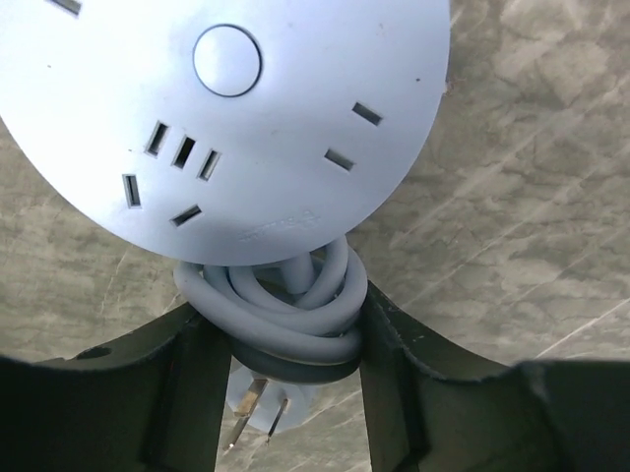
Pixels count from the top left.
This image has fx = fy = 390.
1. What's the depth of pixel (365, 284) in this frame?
12.2 centimetres.
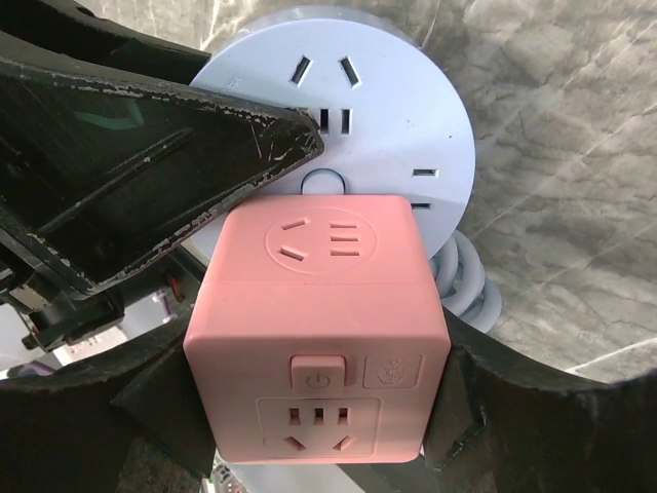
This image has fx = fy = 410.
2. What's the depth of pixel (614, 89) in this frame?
13.4 centimetres.
